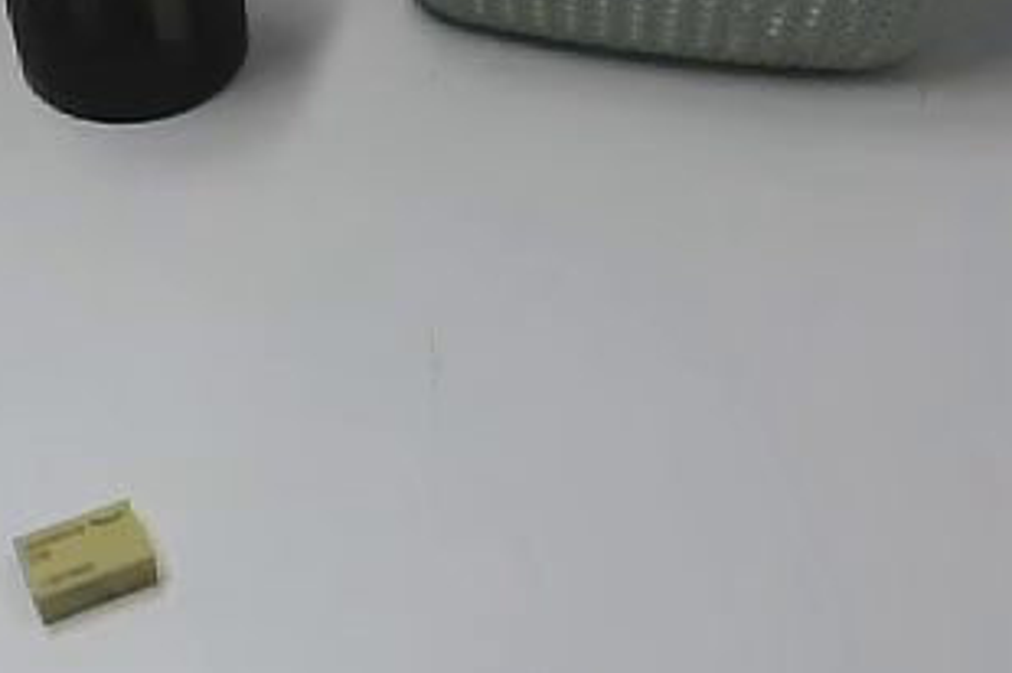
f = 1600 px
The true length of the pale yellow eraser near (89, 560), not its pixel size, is 0.031 metres.
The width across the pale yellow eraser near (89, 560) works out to 0.021 metres.
